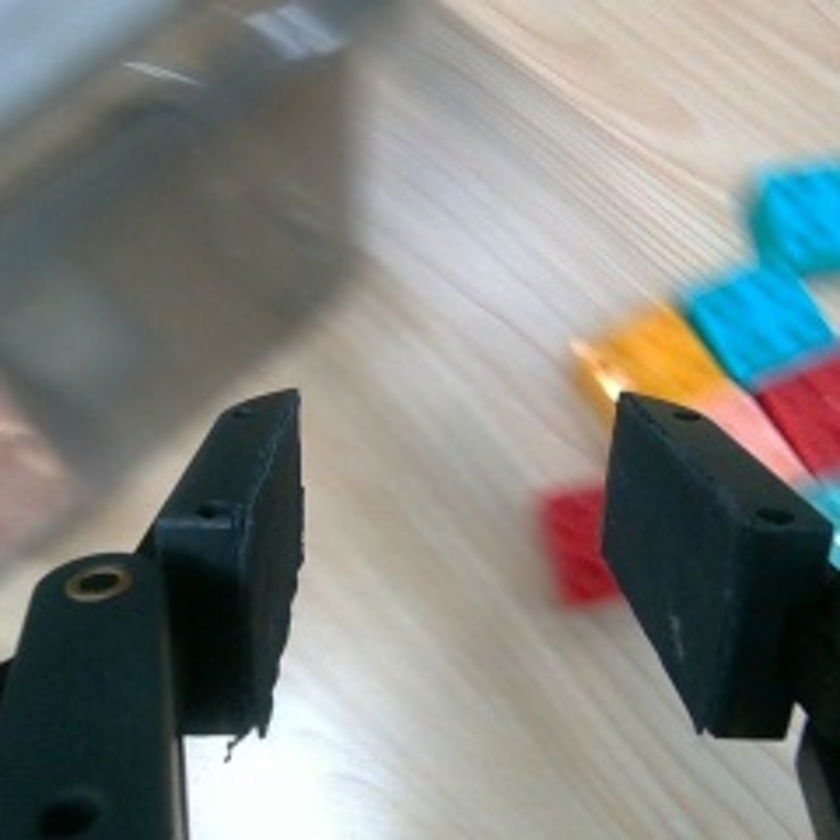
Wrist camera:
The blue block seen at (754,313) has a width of 3.2 centimetres.
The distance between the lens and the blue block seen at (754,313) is 21.6 centimetres.
